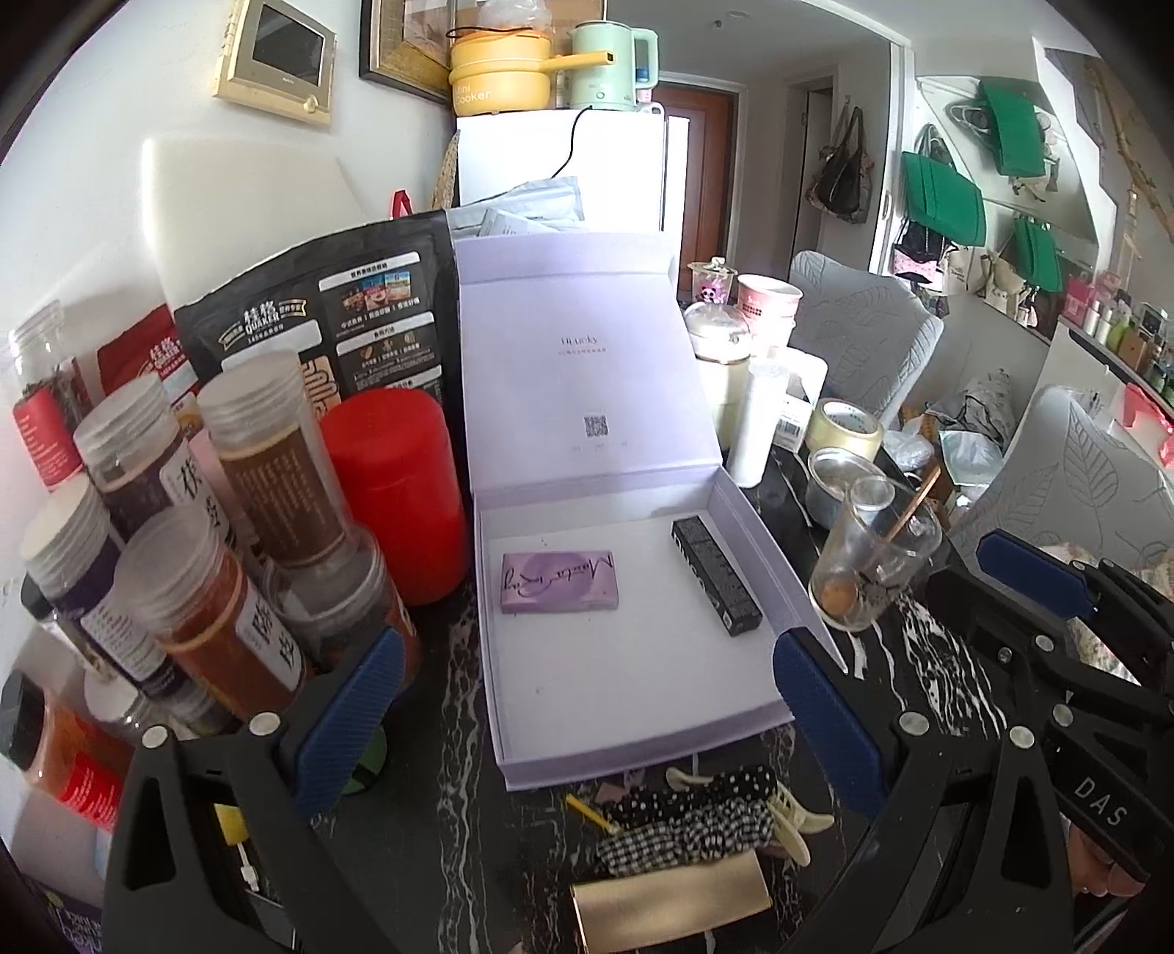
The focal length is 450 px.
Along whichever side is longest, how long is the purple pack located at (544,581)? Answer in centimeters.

Approximately 8.8 centimeters

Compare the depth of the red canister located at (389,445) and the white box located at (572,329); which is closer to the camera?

The red canister

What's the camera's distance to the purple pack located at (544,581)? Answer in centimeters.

Approximately 34.1 centimeters

